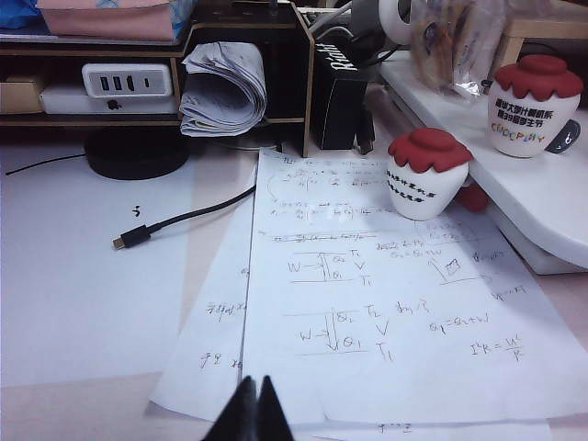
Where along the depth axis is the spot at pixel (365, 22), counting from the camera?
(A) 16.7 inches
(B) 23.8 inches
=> (B) 23.8 inches
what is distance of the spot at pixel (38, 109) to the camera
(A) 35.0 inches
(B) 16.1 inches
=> (B) 16.1 inches
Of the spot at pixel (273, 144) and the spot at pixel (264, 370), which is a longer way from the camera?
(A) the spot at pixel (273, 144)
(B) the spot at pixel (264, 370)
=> (A) the spot at pixel (273, 144)
